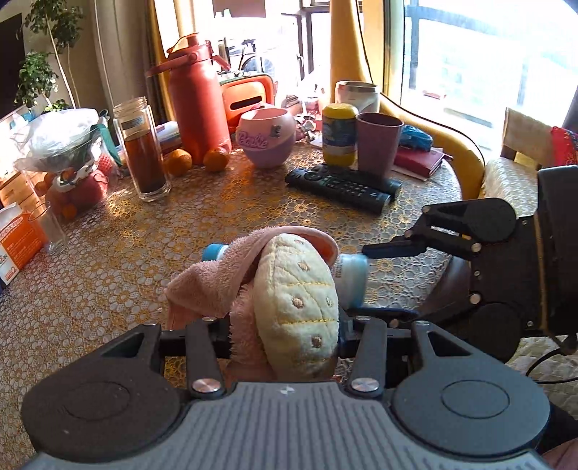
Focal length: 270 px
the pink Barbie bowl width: 0.101 m.
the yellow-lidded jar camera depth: 0.411 m.
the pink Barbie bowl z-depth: 0.413 m.
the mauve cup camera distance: 0.379 m.
